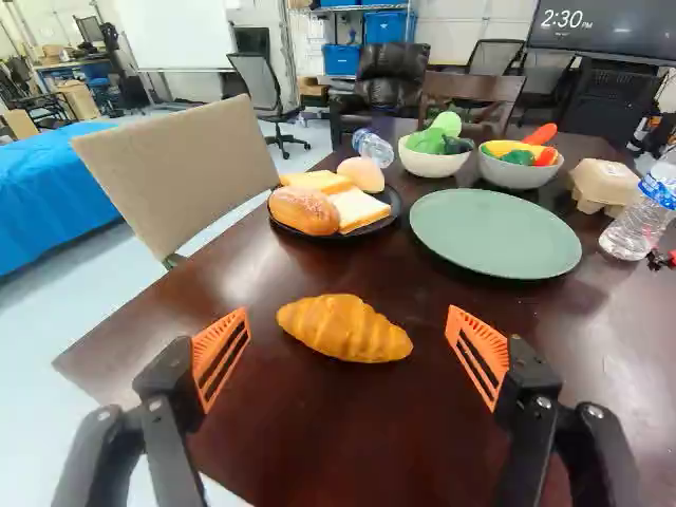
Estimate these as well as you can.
The distance between the lens and the spot at pixel (x=349, y=363) is 25.7 cm.
The distance separating the spot at pixel (x=492, y=219) and the spot at pixel (x=349, y=363) is roughly 37.9 cm.
From where the picture was taken, the spot at pixel (x=59, y=345) is about 100.4 cm away.
